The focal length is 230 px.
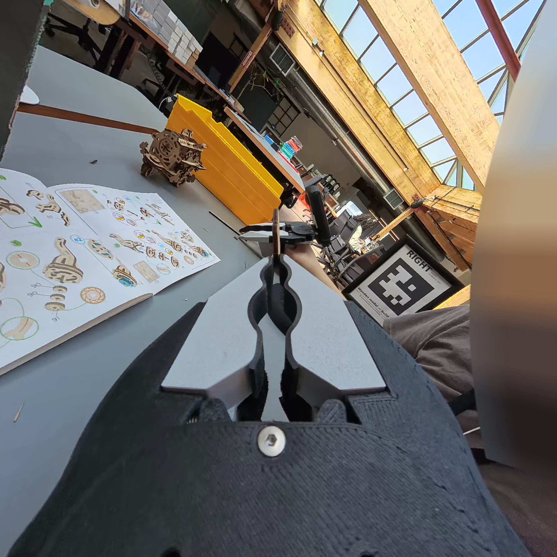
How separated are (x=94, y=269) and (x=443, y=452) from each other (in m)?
0.231

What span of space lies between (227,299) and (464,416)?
32.9 cm

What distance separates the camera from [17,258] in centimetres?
15.4

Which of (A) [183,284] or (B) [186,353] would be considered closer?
(B) [186,353]

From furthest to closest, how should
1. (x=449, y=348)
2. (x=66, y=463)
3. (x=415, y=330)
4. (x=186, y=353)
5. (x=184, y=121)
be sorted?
(x=184, y=121) → (x=415, y=330) → (x=449, y=348) → (x=66, y=463) → (x=186, y=353)

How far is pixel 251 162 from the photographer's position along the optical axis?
2.223 feet

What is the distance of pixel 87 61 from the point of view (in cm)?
246.5

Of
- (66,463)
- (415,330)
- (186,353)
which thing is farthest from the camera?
(415,330)

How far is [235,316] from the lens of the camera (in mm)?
88

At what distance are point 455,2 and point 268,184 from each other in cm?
555.7

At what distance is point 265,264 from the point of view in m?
0.120

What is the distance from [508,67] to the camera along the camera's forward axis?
10.200 ft

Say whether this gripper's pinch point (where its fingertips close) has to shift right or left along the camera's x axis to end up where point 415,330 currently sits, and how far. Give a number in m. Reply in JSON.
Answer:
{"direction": "right", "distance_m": 0.246}

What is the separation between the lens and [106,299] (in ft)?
0.580

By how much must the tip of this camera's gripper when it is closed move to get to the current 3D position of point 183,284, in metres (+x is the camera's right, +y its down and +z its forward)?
(-0.112, 0.021, 0.123)

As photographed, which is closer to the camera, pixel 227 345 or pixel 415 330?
pixel 227 345

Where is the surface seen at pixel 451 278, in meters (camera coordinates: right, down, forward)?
(0.561, 0.000, 0.758)

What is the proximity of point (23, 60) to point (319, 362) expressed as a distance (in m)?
0.270

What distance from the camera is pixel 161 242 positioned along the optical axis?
28.5cm

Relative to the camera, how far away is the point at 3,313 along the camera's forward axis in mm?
135

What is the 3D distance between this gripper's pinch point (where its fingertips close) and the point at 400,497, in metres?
0.125

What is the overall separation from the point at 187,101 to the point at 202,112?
104 mm

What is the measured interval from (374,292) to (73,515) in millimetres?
918

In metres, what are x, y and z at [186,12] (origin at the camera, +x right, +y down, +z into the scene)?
(-1.761, -5.080, 4.455)

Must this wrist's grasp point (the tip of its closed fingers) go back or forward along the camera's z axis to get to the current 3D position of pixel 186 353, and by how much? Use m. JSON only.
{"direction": "back", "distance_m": 0.079}

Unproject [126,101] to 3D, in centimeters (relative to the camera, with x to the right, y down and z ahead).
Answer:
(-33.7, -39.2, 51.9)

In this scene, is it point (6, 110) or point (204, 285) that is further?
point (204, 285)
